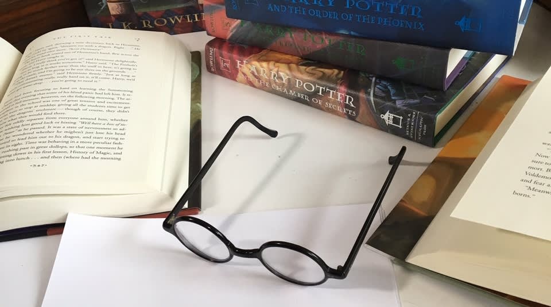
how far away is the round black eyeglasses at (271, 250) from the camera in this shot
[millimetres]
~540 mm
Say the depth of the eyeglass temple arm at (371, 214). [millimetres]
~541 mm
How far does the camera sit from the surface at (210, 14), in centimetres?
~70.3 cm
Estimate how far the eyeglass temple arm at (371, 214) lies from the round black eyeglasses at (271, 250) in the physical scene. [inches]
~3.0 in
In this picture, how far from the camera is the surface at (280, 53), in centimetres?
~68.1 cm
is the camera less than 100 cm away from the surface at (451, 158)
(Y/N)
Y
